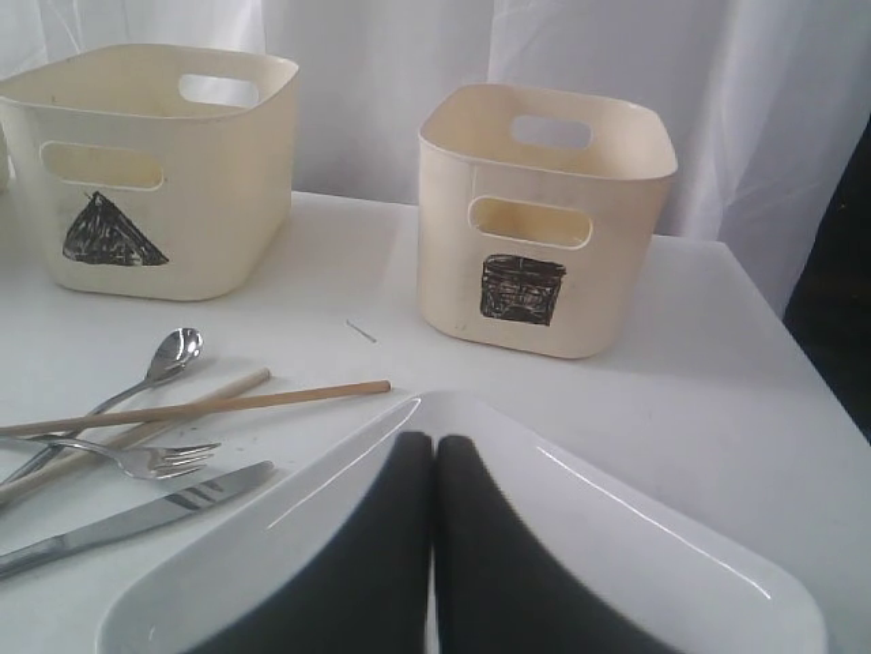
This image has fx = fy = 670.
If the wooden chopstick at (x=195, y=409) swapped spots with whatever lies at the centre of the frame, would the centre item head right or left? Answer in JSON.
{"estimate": "left"}
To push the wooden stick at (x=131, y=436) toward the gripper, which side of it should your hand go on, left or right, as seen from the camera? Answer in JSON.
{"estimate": "left"}
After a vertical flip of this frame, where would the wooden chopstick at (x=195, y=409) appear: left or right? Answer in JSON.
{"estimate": "left"}
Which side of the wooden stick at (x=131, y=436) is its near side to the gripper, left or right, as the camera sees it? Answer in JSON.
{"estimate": "right"}
